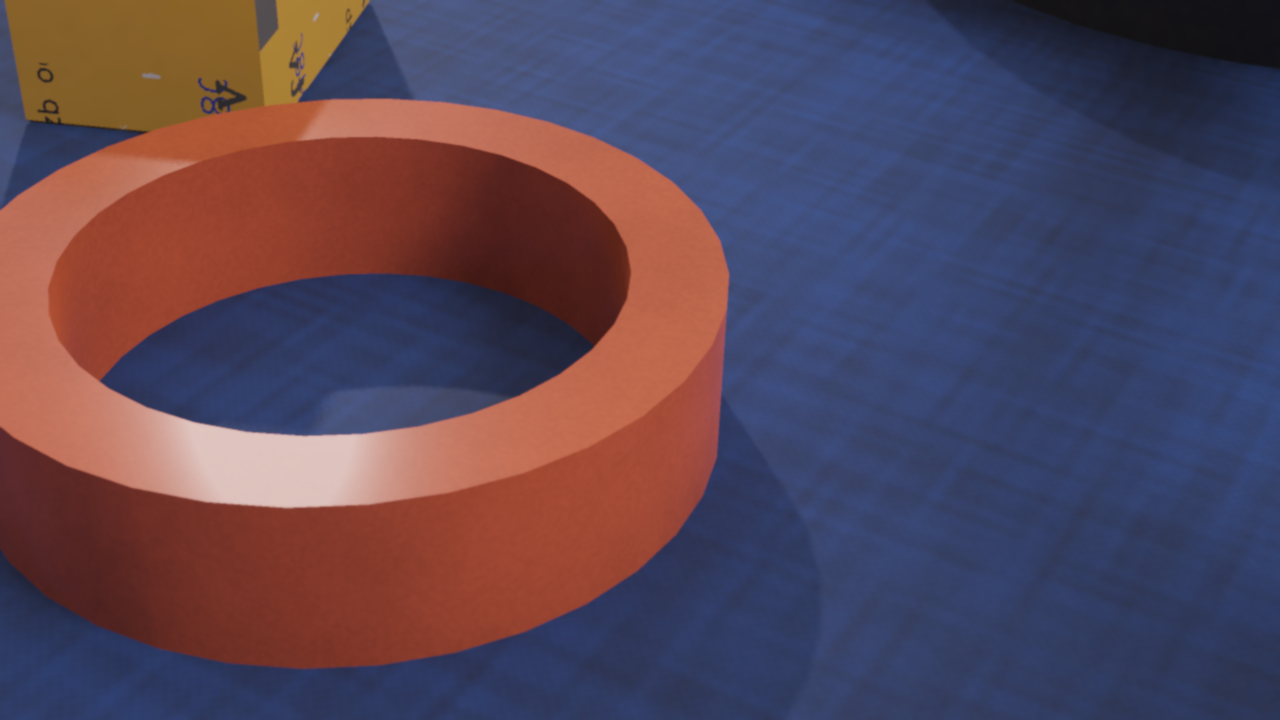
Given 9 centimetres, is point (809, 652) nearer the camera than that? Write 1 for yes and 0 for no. 0
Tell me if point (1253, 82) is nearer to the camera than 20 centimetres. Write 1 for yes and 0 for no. 0
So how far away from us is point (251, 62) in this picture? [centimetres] 30.7 centimetres.
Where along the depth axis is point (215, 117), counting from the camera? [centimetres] 27.1 centimetres.
